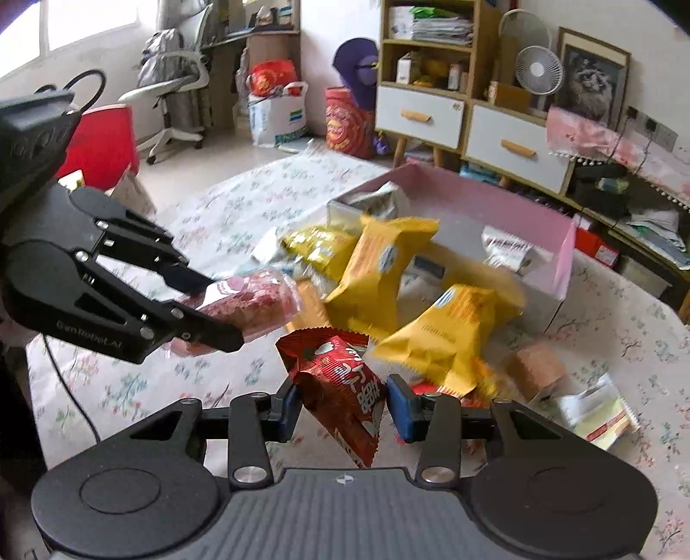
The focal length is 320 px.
### Which lies at a shorter distance from the camera: the surface at (x=450, y=406) or the surface at (x=310, y=355)? Reply in plain English.
Pretty sure it's the surface at (x=450, y=406).

### Quick one: the red crinkled snack packet located at (x=336, y=378) nearer the lens than the brown packet located at (x=534, y=365)? Reply YES or NO.
YES

### Can you tell if the surface at (x=199, y=52) is closer to the camera than the surface at (x=491, y=138)? Reply YES or NO.
NO

### Looking at this photo, what's the depth of the surface at (x=227, y=103) in mm? Reply in plain English.
The depth is 1769 millimetres.

### Taking depth into account, what's the distance between the red crinkled snack packet located at (x=336, y=378) and the brown packet located at (x=534, y=365) in mm? Reply in plain English.
approx 167 millimetres

### How far from the camera would you say the surface at (x=271, y=207) is in mm? Reply in plain English.
The camera is 418 millimetres from the surface at (x=271, y=207).

### need distance the surface at (x=271, y=207) to the surface at (x=199, y=52)
Give it in mm. Reply in plain English.
It's about 1841 millimetres.

